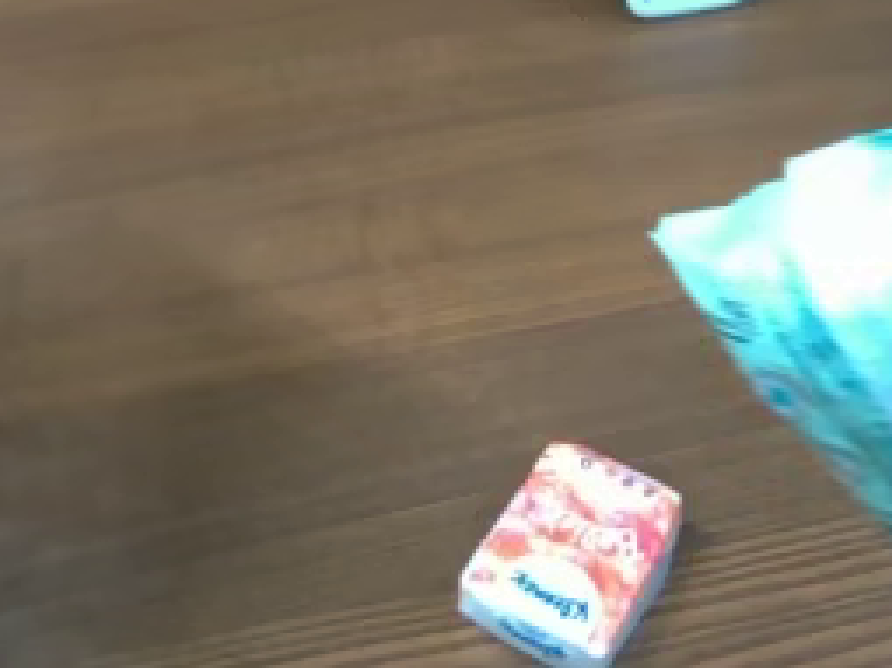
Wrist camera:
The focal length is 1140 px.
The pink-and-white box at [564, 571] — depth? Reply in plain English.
Relative to the camera, the pink-and-white box at [564, 571] sits at a depth of 39.6 centimetres.
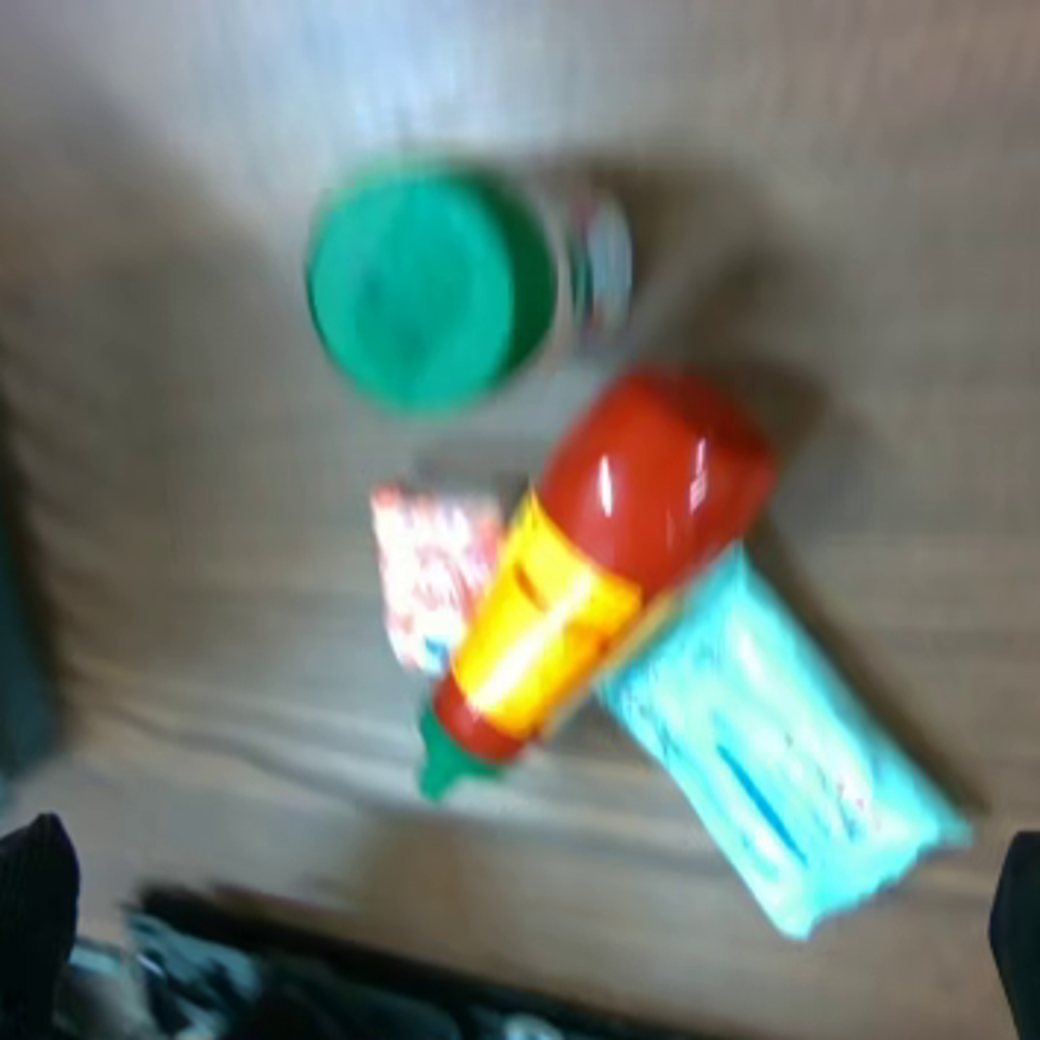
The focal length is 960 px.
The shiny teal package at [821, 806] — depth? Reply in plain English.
Relative to the camera, the shiny teal package at [821, 806] sits at a depth of 30.9 centimetres.
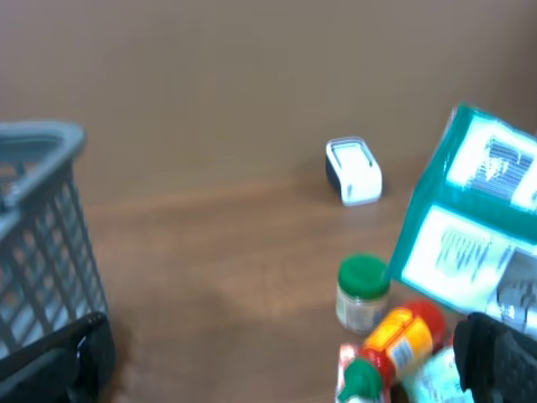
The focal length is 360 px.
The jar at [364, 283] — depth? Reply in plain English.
Relative to the camera, the jar at [364, 283] sits at a depth of 44.4 centimetres.
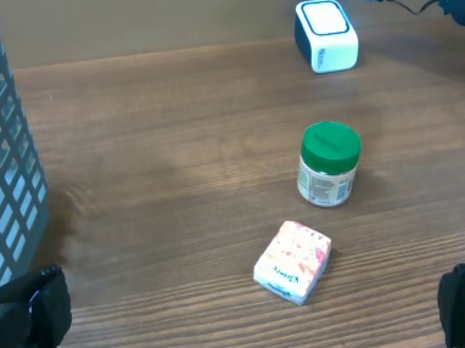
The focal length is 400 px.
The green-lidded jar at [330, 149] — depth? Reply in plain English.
Relative to the camera, the green-lidded jar at [330, 149] sits at a depth of 43.9 centimetres.
